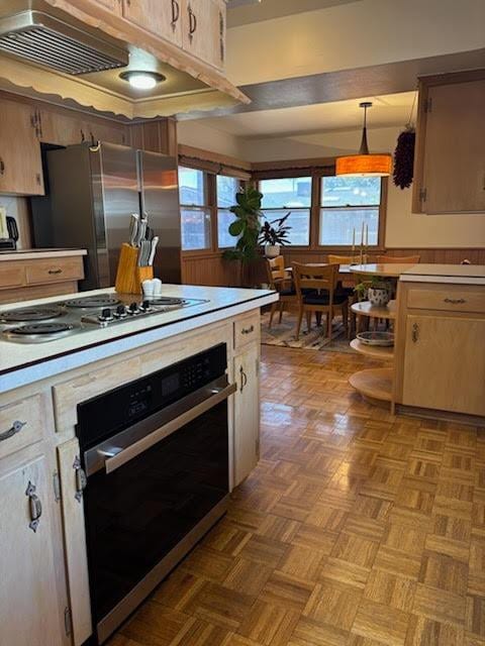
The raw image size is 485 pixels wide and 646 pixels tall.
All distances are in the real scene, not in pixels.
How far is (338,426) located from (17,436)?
83.5 inches

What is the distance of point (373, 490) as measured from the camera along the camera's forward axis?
213 centimetres

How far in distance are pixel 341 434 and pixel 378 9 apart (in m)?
2.39

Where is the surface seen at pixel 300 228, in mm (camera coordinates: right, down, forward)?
(842, -1370, 6930)

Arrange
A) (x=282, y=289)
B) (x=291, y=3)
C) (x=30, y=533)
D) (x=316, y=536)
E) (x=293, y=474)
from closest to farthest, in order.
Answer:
(x=30, y=533) → (x=316, y=536) → (x=293, y=474) → (x=291, y=3) → (x=282, y=289)

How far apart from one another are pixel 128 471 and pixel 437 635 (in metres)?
0.99

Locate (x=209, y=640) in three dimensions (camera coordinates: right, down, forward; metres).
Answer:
(-0.09, 0.90, 1.35)

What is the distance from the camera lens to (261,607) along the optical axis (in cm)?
148

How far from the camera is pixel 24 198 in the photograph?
12.6 ft

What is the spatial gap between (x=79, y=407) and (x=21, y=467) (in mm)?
180

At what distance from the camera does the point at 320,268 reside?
15.1 feet

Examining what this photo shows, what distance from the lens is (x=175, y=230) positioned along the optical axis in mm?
4410

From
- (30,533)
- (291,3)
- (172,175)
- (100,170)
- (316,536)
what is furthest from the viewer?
(172,175)

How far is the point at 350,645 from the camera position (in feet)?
4.36

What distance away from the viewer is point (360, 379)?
337 centimetres

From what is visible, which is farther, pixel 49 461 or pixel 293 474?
pixel 293 474

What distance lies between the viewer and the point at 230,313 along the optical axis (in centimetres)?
173

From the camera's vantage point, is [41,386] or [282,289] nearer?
[41,386]

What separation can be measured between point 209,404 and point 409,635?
893 millimetres

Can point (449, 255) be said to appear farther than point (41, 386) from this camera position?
Yes

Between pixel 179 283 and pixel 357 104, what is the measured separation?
103 inches

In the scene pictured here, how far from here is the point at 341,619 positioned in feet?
4.67

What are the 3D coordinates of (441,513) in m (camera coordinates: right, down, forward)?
(0.81, 0.78, 1.96)
